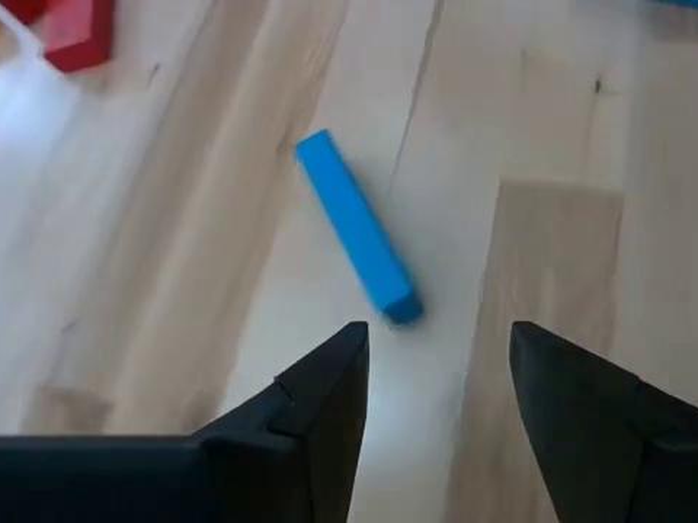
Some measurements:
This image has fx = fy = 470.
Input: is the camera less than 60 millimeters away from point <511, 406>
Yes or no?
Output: No.
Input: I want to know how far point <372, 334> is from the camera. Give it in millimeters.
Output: 176 millimeters, roughly.
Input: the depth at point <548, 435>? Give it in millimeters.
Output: That's 78 millimeters.
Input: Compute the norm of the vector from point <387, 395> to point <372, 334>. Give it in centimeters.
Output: Roughly 2.3 centimeters.
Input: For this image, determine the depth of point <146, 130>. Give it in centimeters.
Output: Somewhere near 24.1 centimeters.
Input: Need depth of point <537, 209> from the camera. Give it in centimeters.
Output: About 17.7 centimeters.
